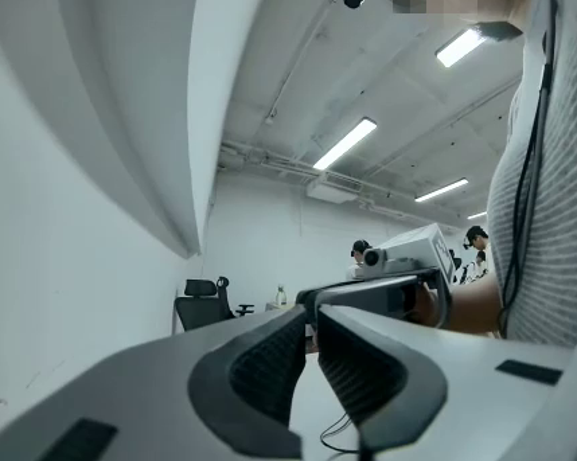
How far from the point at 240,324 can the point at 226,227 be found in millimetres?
3440

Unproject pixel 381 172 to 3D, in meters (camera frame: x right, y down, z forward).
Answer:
(1.815, -1.113, 3.598)

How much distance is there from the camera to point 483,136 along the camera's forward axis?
2244 mm

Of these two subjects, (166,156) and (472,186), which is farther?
(472,186)

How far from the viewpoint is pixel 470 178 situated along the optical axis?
3.338 metres

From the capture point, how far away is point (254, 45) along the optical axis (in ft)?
5.049

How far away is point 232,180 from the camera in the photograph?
3.598 m

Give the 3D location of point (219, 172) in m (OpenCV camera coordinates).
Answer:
(-1.272, -1.033, 3.556)

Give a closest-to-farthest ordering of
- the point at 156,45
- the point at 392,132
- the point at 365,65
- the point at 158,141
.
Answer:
the point at 156,45, the point at 158,141, the point at 365,65, the point at 392,132

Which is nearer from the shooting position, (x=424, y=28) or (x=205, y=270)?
(x=424, y=28)

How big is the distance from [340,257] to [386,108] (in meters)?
2.753

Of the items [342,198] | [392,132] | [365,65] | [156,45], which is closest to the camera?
[156,45]

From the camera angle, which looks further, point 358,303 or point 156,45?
point 156,45

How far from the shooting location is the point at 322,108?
2337 millimetres

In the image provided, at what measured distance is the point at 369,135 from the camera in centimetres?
271.4

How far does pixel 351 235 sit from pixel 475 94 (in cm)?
326.8

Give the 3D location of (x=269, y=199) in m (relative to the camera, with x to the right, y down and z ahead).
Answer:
(-0.354, -0.569, 3.728)

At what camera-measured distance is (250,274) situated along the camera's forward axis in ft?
10.919

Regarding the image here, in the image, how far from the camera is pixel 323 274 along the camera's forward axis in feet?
12.124

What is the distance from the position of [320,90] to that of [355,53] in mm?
625

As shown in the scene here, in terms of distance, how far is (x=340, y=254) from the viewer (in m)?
3.889

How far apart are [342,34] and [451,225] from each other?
17.251ft

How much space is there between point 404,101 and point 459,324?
9.435 feet
